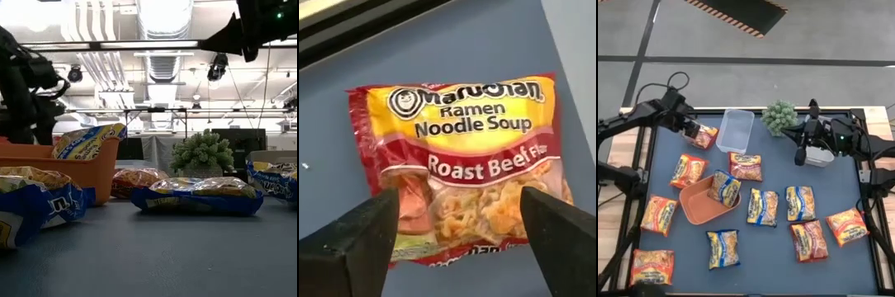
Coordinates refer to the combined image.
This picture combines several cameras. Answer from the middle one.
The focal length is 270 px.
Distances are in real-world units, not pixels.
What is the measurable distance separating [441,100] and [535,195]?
2.99 inches

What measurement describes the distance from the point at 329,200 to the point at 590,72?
0.708 feet

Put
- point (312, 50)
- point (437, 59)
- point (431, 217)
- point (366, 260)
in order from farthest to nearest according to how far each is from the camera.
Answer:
point (437, 59), point (312, 50), point (431, 217), point (366, 260)

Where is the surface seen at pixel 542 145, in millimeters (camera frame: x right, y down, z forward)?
(54, -2, 154)

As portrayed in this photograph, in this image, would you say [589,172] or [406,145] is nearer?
[406,145]

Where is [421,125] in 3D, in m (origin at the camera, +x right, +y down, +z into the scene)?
(-0.014, -0.012, 0.143)

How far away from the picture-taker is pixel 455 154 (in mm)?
143

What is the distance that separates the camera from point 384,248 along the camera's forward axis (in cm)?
8.4

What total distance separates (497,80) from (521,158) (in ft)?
0.240

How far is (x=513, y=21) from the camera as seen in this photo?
0.668ft

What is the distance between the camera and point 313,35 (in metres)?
0.161

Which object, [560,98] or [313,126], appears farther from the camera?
[560,98]

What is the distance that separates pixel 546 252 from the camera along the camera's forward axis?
87 millimetres

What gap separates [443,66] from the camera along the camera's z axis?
0.624 ft

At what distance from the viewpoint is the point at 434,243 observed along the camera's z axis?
139mm

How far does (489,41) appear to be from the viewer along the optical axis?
0.198 m

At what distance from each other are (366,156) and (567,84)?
16.1cm

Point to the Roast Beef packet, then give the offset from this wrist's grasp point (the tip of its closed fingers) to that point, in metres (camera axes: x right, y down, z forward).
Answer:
[459, 166], offset (0.001, -0.011, 0.033)
